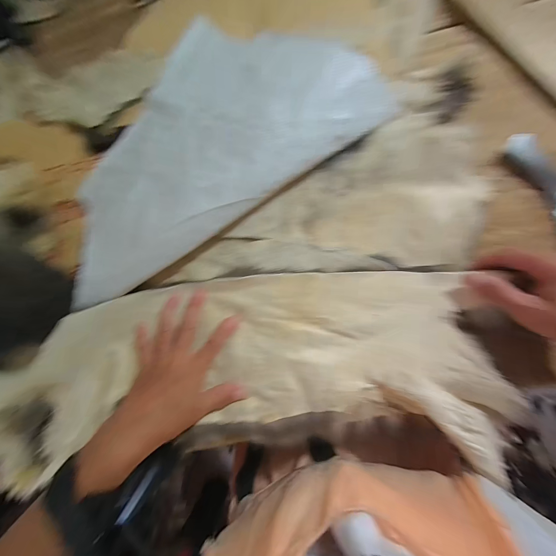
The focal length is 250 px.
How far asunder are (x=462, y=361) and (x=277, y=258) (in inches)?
8.29

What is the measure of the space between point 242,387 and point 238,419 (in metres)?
0.03

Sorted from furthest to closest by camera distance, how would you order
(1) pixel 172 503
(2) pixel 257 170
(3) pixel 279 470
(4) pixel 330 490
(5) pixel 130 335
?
(1) pixel 172 503, (3) pixel 279 470, (5) pixel 130 335, (2) pixel 257 170, (4) pixel 330 490

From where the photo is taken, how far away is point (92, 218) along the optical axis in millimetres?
301

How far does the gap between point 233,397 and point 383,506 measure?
0.16m

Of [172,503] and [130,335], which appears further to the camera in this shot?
[172,503]

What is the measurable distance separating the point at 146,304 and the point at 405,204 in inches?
12.31

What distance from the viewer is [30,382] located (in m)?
0.26

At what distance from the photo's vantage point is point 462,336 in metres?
0.24

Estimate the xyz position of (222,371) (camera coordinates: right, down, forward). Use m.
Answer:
(-0.062, 0.105, 0.276)

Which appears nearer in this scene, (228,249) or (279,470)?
(228,249)

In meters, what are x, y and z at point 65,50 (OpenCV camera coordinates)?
(-0.303, -0.326, 0.352)

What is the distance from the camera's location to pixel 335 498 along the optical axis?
200 millimetres

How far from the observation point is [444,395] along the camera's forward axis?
0.768 feet

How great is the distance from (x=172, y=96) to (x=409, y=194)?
311mm

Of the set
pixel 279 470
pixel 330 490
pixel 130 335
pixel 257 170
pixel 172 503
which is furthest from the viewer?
pixel 172 503

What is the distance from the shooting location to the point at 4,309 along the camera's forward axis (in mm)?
283

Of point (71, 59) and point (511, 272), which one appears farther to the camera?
point (71, 59)

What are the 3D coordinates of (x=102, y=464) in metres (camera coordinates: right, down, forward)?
(-0.140, 0.148, 0.195)

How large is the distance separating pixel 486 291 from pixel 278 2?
409mm

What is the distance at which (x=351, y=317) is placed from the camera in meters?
0.26

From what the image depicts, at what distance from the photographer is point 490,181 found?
0.25 metres

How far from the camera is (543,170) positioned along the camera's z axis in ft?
0.84
